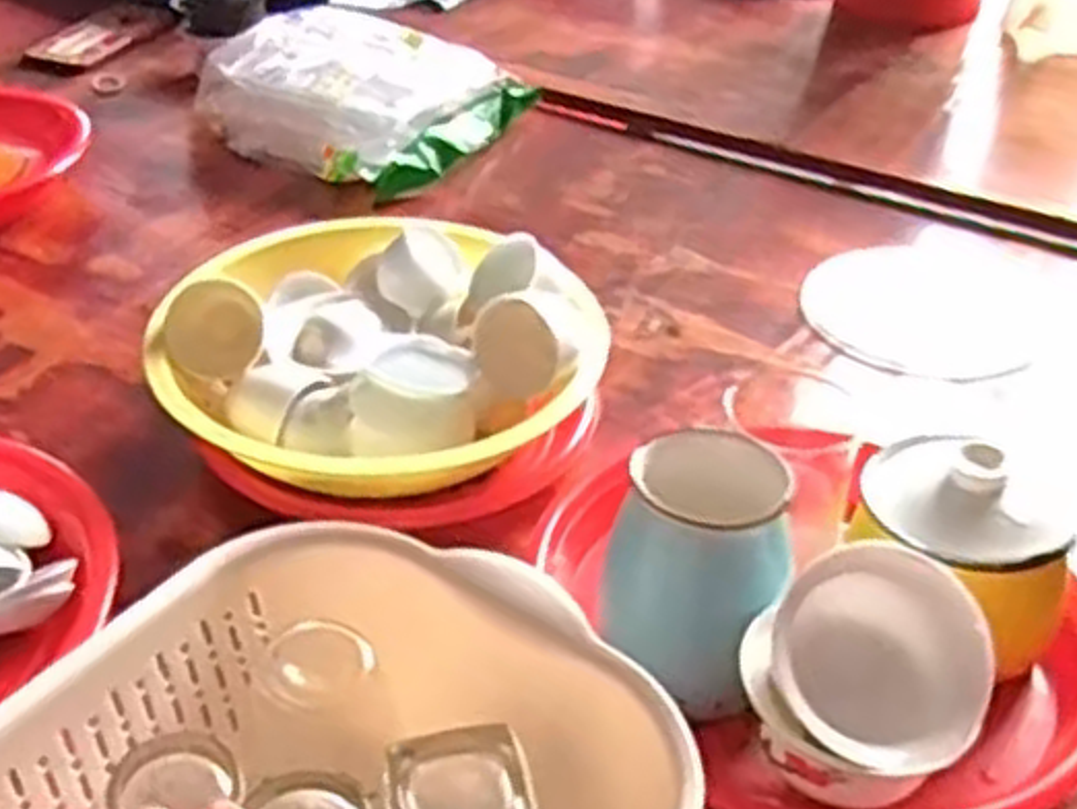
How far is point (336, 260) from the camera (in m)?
0.713
